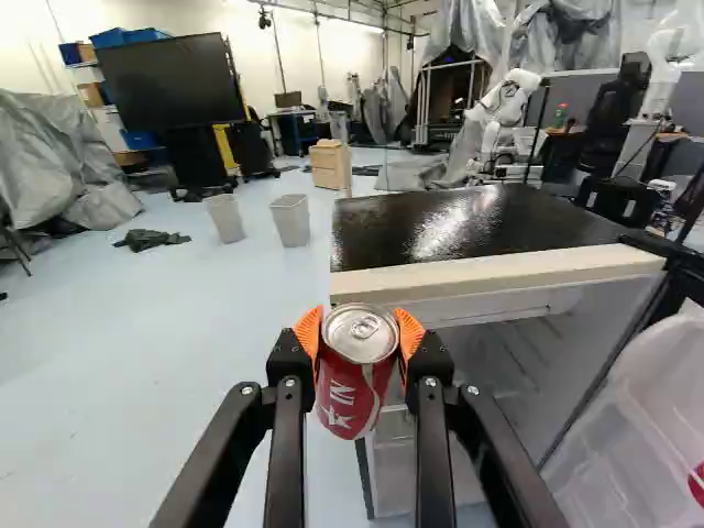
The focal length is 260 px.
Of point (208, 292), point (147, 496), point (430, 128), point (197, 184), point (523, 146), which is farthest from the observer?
point (430, 128)

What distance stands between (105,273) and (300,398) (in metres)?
2.90

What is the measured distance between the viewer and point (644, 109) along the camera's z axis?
1.30 meters

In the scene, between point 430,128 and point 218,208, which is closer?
point 218,208

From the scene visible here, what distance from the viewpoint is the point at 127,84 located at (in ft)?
9.72

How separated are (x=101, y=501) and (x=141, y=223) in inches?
129.18

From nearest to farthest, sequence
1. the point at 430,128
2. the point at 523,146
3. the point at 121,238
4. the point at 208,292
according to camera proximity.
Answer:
the point at 208,292, the point at 523,146, the point at 121,238, the point at 430,128

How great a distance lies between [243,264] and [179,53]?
2.67 metres

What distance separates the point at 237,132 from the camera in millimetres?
4254

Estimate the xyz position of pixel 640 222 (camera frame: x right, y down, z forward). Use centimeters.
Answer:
(135.6, -25.9, 125.4)

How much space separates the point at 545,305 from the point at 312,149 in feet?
11.29

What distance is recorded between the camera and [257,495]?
0.80 metres

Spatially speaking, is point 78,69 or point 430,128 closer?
point 78,69

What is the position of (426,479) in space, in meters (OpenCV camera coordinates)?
(0.021, 0.068, 0.087)

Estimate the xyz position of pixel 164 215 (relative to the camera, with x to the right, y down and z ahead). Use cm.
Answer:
(-257.0, -78.5, 338.6)

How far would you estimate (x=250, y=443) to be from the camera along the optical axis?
0.12 meters

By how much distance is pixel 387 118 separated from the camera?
7.32 meters

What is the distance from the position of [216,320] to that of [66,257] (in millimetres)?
2250

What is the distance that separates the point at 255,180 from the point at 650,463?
533.0 centimetres

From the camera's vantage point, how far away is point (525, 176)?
6.883 feet

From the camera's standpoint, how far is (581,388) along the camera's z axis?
473 mm

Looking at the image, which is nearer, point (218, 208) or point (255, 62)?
point (218, 208)

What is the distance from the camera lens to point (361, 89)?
734.5 cm
